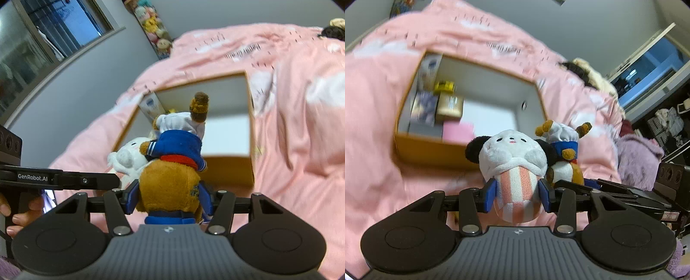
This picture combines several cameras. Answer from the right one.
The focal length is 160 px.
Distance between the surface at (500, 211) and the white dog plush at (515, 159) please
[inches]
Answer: 1.8 in
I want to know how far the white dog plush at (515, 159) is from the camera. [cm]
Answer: 14.0 cm
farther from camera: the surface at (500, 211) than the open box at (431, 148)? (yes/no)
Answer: No
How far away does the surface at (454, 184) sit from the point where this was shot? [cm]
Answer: 29.7 cm
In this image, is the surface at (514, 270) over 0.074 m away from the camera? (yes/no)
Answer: No
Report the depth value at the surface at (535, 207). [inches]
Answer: 5.1 in
